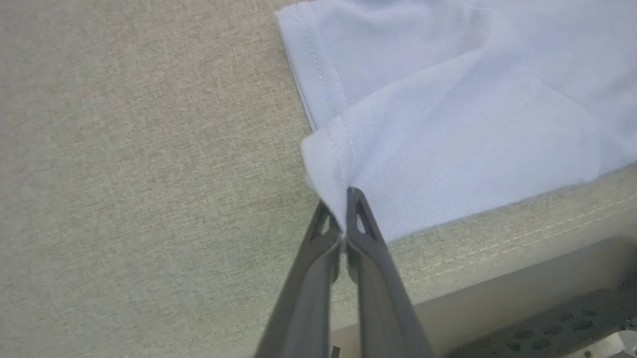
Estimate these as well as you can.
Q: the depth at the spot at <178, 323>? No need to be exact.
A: Approximately 15 centimeters
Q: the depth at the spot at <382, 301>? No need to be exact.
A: Approximately 6 centimeters
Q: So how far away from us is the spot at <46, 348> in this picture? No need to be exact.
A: Approximately 16 centimeters
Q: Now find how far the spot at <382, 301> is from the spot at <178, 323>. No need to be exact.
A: Approximately 14 centimeters
